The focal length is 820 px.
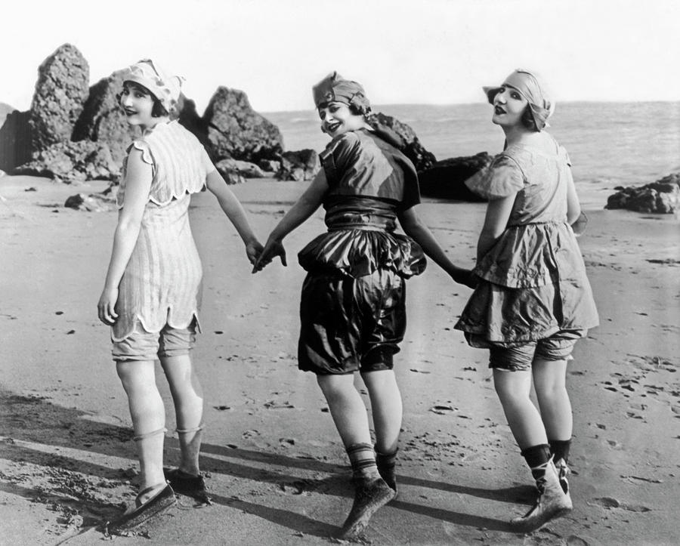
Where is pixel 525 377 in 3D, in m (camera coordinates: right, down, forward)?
(0.66, 0.37, 2.90)

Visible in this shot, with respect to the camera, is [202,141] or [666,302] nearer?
[666,302]

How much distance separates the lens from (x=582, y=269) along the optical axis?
294 centimetres

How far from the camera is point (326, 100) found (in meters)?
2.90

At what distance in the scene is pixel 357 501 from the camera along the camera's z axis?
284 centimetres

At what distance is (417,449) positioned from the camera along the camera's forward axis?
141 inches

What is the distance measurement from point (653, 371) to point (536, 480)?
1.98m

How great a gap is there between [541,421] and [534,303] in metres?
0.41

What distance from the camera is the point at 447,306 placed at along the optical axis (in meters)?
5.38

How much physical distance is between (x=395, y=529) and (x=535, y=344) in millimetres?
823

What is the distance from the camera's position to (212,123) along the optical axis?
9.16 metres

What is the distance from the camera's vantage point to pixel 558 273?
2.87m

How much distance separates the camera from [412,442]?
12.0 ft

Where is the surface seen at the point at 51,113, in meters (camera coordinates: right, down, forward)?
(-3.39, -1.87, 9.62)

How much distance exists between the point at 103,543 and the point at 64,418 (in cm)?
112

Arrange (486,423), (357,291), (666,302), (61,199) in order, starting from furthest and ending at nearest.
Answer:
(61,199) → (666,302) → (486,423) → (357,291)

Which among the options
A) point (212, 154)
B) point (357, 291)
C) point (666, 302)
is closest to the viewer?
point (357, 291)

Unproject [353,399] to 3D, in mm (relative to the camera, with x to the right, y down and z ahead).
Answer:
(46, 444, 2887)

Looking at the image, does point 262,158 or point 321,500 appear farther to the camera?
point 262,158

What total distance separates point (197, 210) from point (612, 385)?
4109 mm

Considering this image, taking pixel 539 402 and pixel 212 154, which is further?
pixel 212 154

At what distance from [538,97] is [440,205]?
12.8ft

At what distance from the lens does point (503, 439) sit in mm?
3703
